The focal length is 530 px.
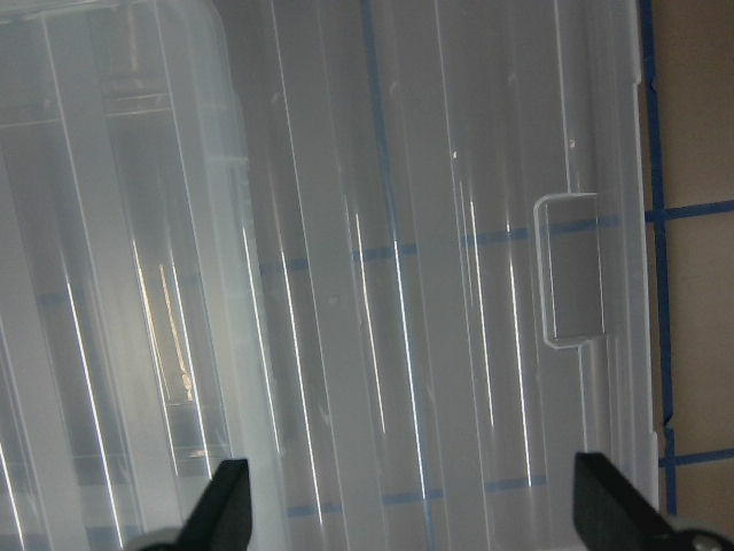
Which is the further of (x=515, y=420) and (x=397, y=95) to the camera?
(x=515, y=420)

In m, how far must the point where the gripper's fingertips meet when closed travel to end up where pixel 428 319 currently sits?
0.335

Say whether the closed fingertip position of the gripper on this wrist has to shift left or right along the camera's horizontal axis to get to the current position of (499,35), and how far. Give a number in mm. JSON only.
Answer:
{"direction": "right", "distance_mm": 99}

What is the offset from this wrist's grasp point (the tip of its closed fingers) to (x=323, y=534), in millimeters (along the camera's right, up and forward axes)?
(-56, -196, 362)

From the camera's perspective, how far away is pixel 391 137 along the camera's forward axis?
18.32 inches

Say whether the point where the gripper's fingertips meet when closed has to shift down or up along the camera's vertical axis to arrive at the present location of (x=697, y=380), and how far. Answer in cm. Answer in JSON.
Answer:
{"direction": "down", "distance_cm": 4.2}

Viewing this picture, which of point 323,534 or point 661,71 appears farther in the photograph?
point 323,534

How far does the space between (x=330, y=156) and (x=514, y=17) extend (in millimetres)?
194

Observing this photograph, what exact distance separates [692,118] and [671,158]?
3.8cm

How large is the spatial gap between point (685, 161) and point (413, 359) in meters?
0.300

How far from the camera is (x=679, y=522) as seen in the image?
0.527 meters

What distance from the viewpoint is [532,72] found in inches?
18.05

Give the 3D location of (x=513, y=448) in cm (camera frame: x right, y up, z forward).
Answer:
(13.8, -16.6, 51.3)

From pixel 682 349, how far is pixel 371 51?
1.295 feet

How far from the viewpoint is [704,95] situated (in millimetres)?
463

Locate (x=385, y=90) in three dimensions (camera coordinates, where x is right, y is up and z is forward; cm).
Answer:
(1.4, 16.0, 45.9)

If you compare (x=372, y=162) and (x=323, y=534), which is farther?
(x=323, y=534)

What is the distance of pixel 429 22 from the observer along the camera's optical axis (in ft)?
1.480

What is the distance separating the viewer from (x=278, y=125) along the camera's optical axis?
1.516 feet

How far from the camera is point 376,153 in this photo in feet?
1.533

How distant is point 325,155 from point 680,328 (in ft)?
1.196

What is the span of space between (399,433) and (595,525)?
38.8 cm

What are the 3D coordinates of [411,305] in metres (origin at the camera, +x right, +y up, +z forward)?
(0.038, -0.028, 0.489)

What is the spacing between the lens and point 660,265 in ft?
1.596

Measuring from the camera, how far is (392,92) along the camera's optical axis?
46.0 centimetres
